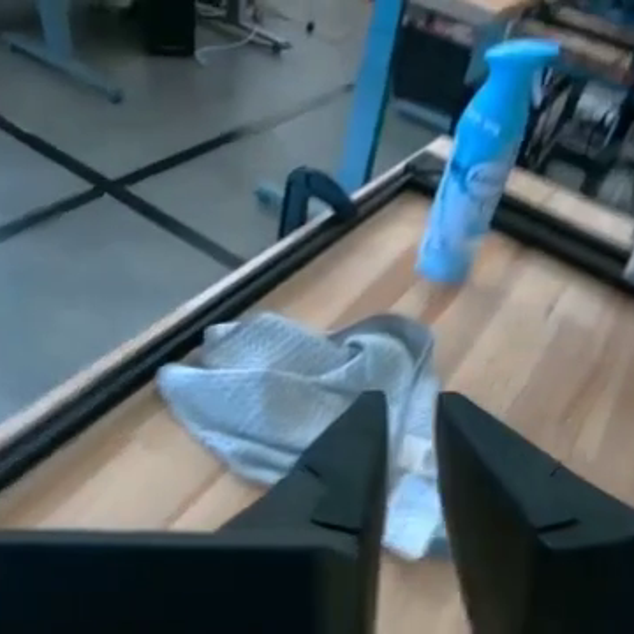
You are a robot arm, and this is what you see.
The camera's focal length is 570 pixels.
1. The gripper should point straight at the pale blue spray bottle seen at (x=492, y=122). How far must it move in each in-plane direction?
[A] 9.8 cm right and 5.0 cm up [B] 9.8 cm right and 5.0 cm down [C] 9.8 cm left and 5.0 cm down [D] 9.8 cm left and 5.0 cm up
[A]
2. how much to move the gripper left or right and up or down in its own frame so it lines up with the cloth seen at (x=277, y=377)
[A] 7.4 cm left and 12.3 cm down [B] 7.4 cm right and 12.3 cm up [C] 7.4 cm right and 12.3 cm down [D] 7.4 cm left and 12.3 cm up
[A]
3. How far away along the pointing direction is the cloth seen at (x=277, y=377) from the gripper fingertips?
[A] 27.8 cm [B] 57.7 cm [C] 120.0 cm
[A]
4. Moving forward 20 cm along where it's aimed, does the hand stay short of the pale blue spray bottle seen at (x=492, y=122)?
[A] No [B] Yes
[B]
